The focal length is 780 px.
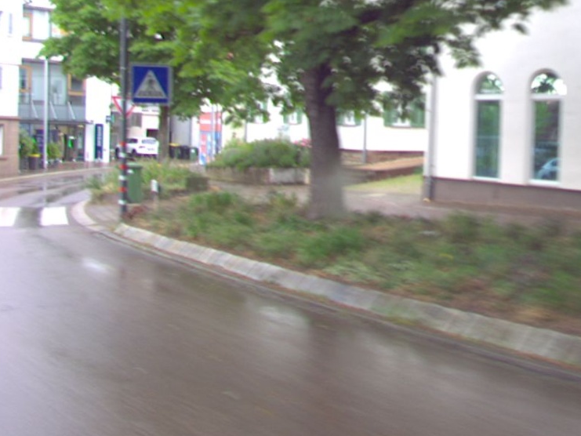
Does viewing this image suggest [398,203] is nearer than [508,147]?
No

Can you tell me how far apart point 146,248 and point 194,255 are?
1.72 metres

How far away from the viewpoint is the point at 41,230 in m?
16.6

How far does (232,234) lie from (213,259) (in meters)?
0.71

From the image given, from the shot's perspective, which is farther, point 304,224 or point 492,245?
point 304,224

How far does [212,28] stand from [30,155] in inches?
1154

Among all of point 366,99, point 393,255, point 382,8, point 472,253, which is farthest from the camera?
point 366,99

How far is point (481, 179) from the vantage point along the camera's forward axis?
1764 cm

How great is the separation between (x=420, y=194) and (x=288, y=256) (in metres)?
11.9

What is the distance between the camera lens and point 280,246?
9.99 metres

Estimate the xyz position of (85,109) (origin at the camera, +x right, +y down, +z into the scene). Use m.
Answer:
(-12.77, -6.80, 52.12)

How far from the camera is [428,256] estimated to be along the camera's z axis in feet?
28.3

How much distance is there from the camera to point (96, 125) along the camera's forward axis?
173 feet

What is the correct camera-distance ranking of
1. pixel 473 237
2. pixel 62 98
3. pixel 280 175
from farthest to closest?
1. pixel 62 98
2. pixel 280 175
3. pixel 473 237

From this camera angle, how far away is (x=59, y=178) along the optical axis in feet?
133

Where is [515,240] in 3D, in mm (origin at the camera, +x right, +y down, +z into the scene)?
(2674, 272, 9067)

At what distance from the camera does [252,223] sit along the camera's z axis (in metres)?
12.2

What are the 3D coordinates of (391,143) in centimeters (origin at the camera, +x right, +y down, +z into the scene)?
(380, -268, 2902)

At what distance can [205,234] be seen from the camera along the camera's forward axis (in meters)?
12.1

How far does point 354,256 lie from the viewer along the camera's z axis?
29.3 ft

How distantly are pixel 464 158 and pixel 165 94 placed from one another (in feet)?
22.5

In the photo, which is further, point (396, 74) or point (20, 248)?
point (20, 248)

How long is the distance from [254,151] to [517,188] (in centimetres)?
1513
